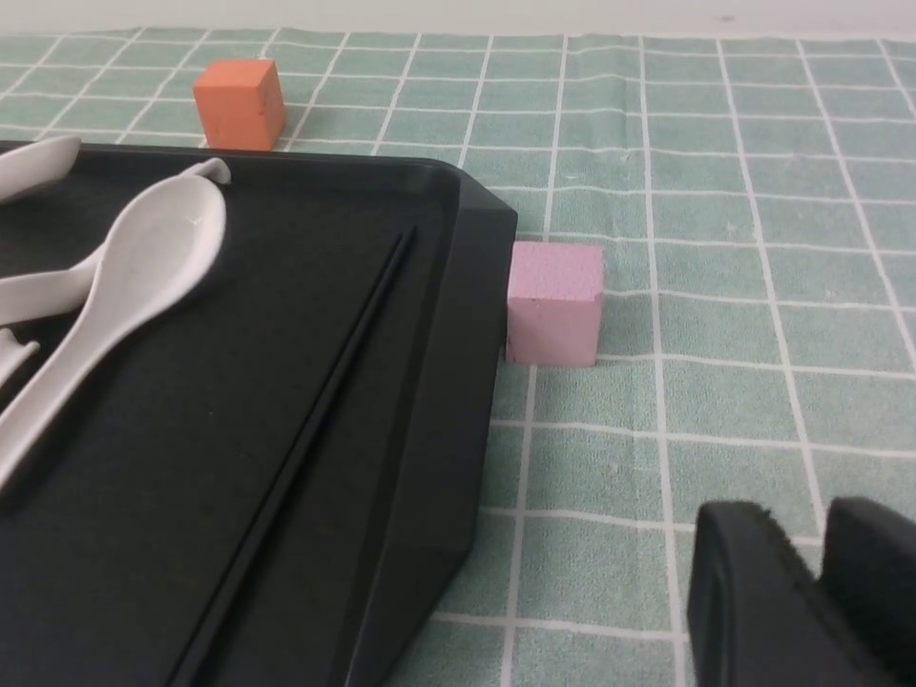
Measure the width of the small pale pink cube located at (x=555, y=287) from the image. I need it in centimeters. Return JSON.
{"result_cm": 3.3}
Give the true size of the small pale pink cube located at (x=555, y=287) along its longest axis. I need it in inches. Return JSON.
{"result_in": 1.8}
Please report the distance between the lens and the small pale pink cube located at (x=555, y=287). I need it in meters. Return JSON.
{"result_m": 0.315}
